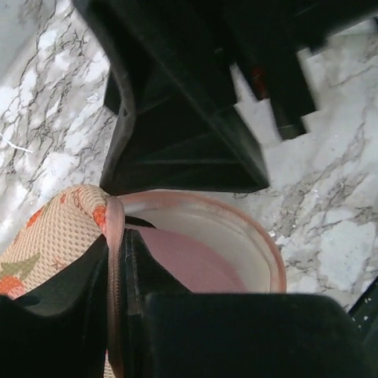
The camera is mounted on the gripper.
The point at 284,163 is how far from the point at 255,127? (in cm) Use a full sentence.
The estimated distance from the point at 284,163 to the point at 255,127 is 3.8 centimeters.
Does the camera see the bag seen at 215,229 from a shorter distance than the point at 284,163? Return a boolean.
True
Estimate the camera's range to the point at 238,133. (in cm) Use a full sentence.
In this image, the depth of the point at 238,133 is roughly 11.6 centimeters.
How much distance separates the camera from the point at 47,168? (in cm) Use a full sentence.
The range from the camera to the point at 47,168 is 28.6 centimeters.
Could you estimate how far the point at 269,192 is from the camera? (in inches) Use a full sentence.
In this image, the depth of the point at 269,192 is roughly 11.5 inches.
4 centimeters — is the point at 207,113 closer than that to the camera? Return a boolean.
False
